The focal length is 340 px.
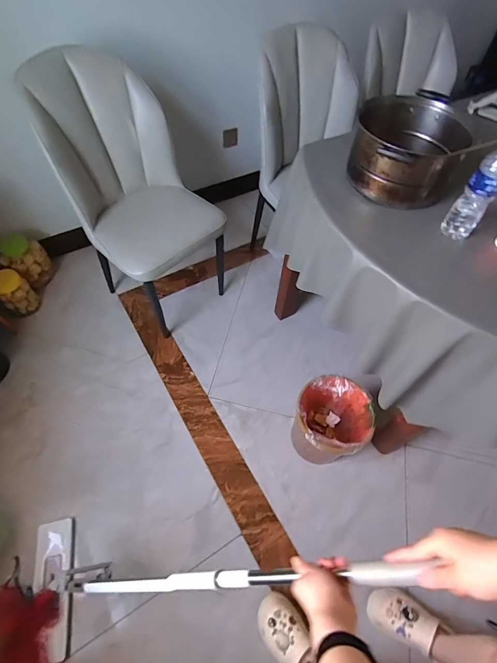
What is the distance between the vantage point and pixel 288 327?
157.6cm

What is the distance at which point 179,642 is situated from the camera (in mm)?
998

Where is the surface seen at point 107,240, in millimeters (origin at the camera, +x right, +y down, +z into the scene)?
(-502, -325, 1195)

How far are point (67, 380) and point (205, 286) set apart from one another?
735mm

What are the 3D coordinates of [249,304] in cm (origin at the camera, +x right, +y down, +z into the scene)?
(0.4, -13.3, 164.3)

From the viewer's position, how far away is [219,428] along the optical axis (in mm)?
1309

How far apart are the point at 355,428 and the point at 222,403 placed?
0.519m

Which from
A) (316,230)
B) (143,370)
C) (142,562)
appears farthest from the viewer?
(143,370)

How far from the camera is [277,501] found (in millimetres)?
1175

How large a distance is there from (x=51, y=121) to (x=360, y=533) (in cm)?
165.2

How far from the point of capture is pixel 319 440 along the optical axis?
3.309 feet

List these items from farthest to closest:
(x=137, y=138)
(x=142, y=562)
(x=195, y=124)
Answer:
(x=195, y=124) > (x=137, y=138) > (x=142, y=562)

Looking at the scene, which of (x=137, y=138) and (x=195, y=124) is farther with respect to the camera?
(x=195, y=124)

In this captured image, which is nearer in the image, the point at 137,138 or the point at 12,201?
the point at 137,138

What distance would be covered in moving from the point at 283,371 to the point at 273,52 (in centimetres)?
115.9

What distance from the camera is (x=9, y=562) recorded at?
1.036m

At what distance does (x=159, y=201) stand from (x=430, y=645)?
1.657 meters

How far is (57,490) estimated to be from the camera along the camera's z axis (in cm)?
116.3

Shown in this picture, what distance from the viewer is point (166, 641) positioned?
1004 mm

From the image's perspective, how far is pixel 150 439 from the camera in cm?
127.6

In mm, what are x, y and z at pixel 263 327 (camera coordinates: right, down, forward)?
(69, -18, 1579)

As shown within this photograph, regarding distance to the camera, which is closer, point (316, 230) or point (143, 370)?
point (316, 230)

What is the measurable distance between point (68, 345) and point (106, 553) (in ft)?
2.703
